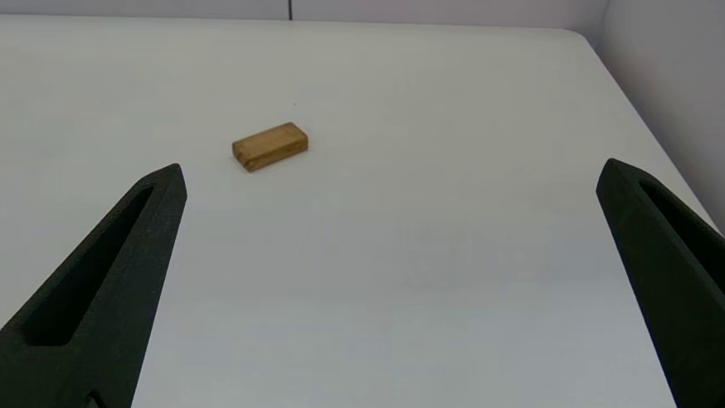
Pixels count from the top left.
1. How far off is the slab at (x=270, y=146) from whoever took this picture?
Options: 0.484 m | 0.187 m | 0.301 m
0.484 m
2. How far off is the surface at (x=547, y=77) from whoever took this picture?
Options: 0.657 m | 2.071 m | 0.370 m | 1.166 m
0.657 m
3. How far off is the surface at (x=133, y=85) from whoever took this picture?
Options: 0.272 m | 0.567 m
0.567 m
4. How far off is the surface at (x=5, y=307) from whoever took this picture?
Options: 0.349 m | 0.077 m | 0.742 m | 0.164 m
0.349 m
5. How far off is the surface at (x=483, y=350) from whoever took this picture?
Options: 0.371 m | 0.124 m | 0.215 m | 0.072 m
0.371 m
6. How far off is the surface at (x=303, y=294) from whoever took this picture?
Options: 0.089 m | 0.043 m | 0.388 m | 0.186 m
0.388 m
